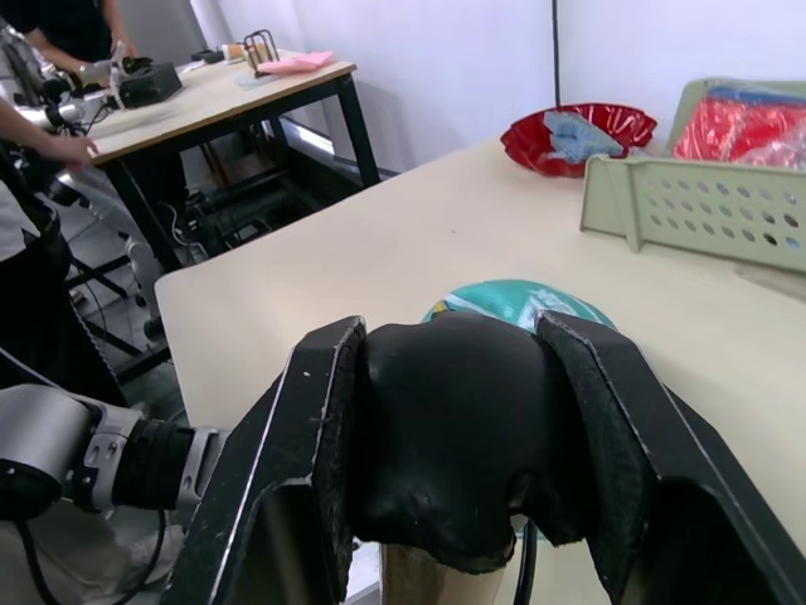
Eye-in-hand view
Question: Treating the picture as a map oriented with south at the top, which is further south: the black handle or the ball?
Answer: The ball.

Question: Turn the image upside down: which of the ball or the black handle would now appear higher?
Answer: The black handle.

Question: If you ran a tape measure from the lens to each object, which of the black handle or the ball would give the larger reading?
Answer: The ball.

Question: Does the ball fail to be nearer the camera than the black handle?
Answer: Yes.

